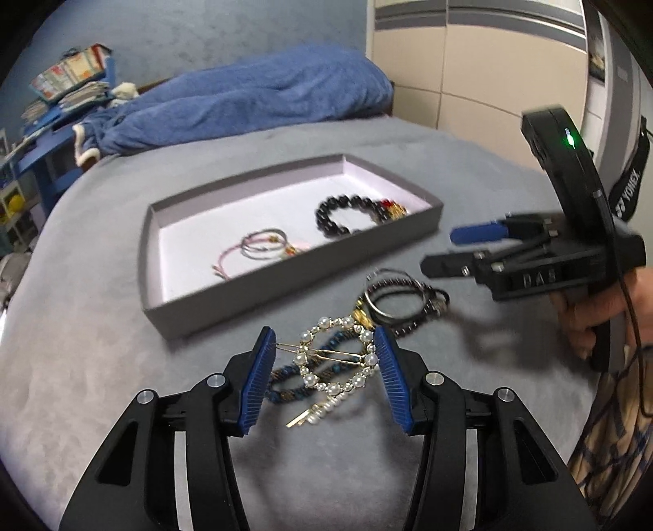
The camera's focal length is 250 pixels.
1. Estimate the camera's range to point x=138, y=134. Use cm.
About 64.1 cm.
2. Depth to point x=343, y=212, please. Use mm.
About 285 mm.
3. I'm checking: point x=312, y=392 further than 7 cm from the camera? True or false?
True.
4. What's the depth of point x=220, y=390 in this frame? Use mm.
About 67 mm.
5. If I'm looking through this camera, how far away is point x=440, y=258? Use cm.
About 16.2 cm.
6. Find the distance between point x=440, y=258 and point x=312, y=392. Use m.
About 0.122 m.
